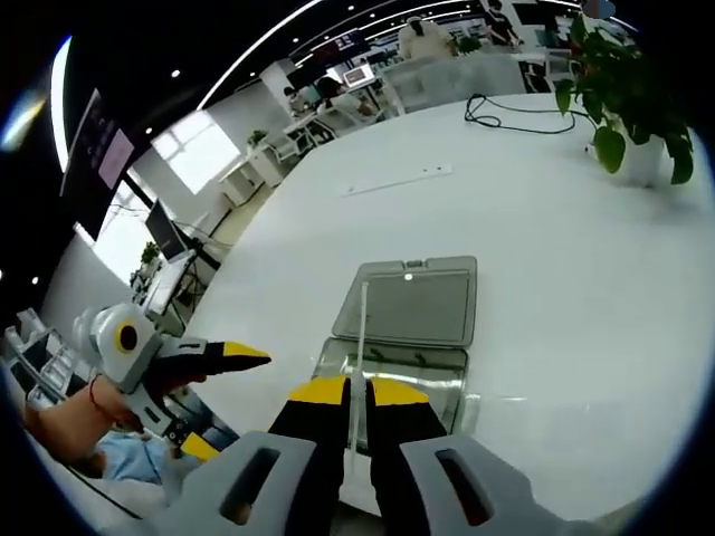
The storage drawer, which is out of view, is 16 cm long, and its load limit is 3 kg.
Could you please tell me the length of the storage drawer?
The storage drawer is 16 cm long.
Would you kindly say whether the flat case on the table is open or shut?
The case is open, with its lid laid back on the table.
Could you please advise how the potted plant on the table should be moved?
Hold it by its pot rather than its leaves, and keep it upright as you lift it.
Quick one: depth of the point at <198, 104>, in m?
3.383
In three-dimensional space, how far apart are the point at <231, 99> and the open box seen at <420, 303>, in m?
6.514
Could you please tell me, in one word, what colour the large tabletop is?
White
